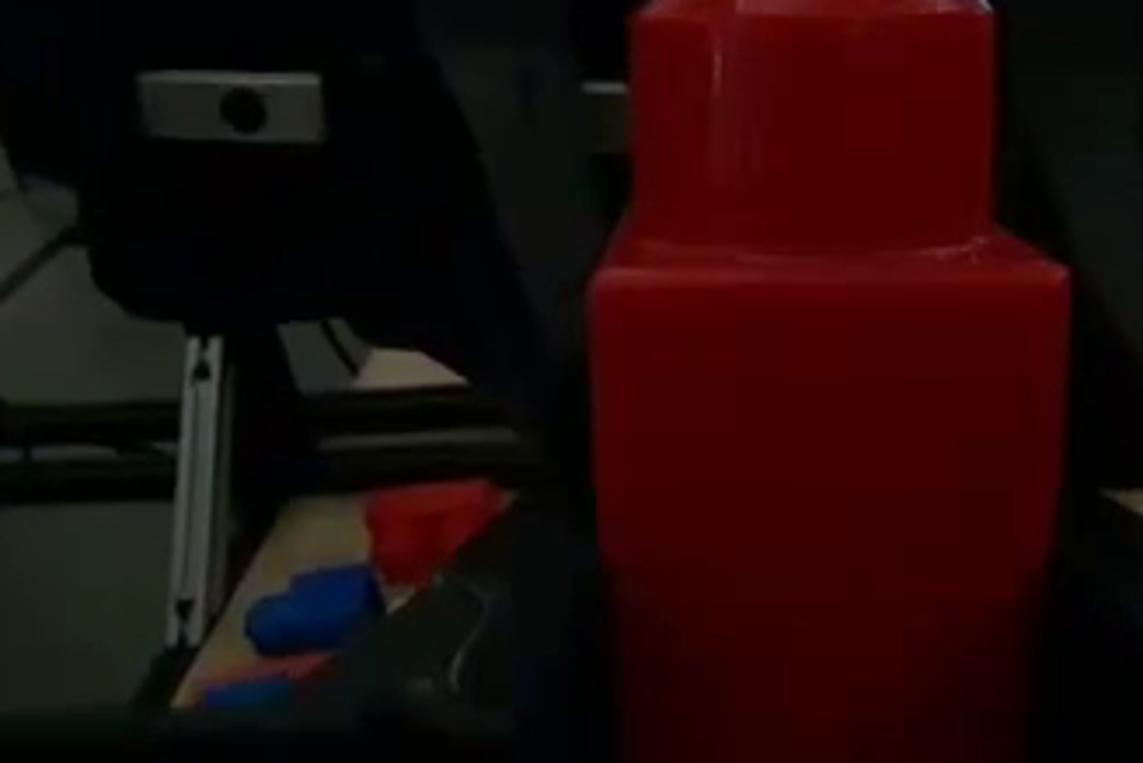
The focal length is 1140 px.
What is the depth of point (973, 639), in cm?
8.1
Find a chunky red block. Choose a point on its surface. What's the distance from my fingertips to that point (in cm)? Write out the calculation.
Where the fingertips would meet: pixel (799, 475), depth ≈ 10.9 cm
Chunky red block: pixel (824, 315), depth ≈ 7.8 cm
Forward = object depth - fingertip depth = 7.8 - 10.9 = -3.1 cm
Right of the fingertips ≈ -0.1 cm
Down from the fingertips ≈ -1.6 cm
Straight-line distance = √(forward² + right² + down²) = √((-3.1)² + (-0.1)² + (-1.6)²) = 3.5 cm
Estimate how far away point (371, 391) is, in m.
0.676
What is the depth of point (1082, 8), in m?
0.132
